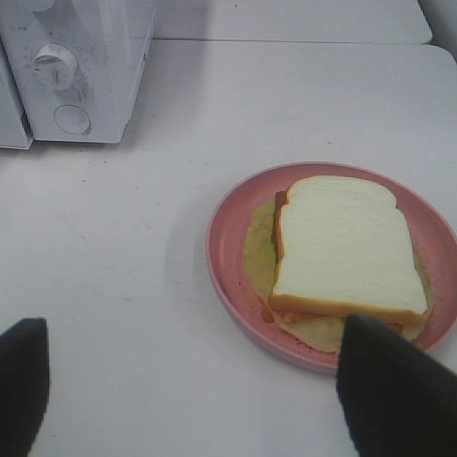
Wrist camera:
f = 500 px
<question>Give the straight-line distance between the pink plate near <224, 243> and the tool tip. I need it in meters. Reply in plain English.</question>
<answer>The gap from the gripper tips to the pink plate near <224, 243> is around 0.326m.</answer>
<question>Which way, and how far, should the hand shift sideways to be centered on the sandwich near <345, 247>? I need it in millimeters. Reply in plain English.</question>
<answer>The side-to-side move that centers the gripper on the sandwich near <345, 247> is 125mm right.</answer>
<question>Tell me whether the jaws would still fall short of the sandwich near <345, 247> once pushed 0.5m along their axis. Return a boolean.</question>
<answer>False</answer>
